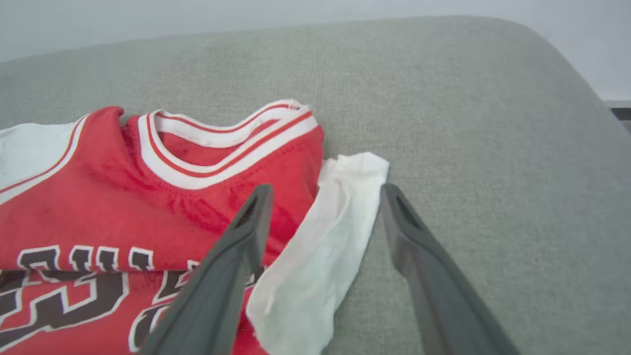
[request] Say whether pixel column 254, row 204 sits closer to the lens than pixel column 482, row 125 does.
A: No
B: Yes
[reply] B
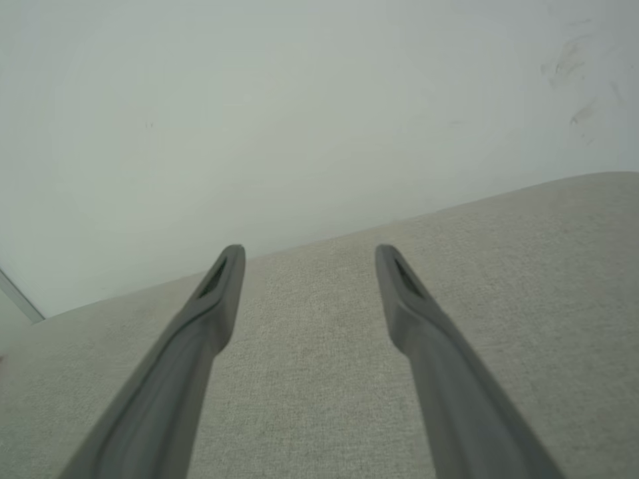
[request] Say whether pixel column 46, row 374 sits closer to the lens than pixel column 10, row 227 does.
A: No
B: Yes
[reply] B
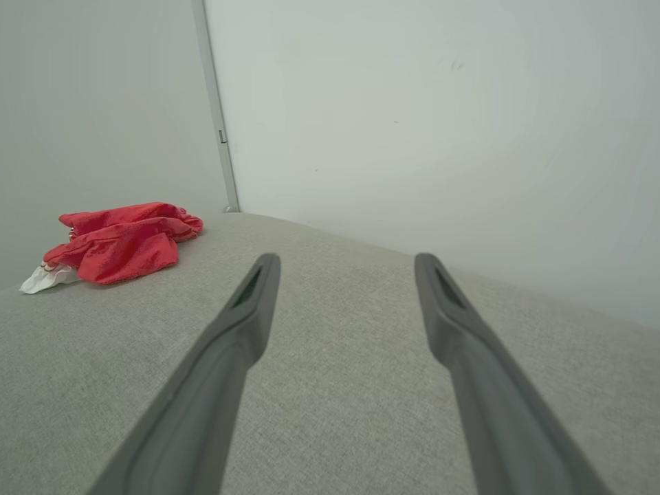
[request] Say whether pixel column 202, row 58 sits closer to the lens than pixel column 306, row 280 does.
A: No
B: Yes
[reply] A
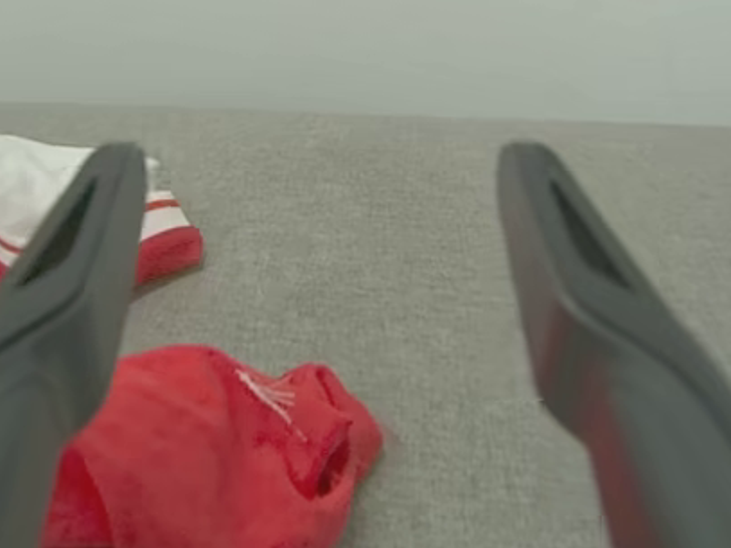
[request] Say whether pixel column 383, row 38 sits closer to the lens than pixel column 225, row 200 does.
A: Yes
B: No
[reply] B
